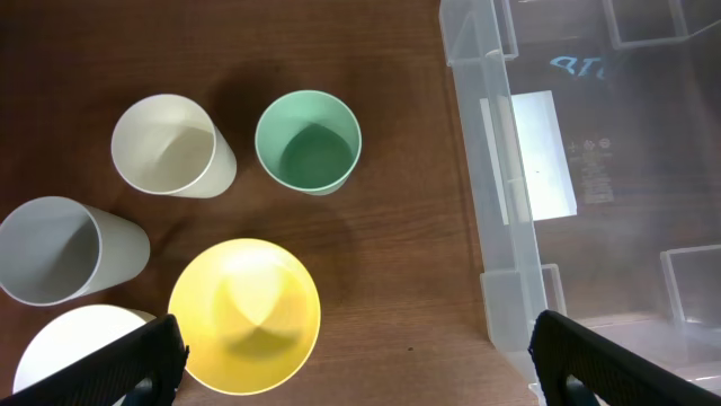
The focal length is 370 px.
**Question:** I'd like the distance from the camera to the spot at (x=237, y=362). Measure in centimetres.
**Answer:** 31.4 cm

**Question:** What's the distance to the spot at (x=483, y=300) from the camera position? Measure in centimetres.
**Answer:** 33.6 cm

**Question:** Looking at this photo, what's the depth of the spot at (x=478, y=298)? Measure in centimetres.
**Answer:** 33.5 cm

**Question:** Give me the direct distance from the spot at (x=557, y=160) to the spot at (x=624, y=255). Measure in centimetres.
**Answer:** 10.8 cm

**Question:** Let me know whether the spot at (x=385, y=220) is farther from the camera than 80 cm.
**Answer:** no

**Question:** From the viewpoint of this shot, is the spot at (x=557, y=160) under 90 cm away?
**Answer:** yes

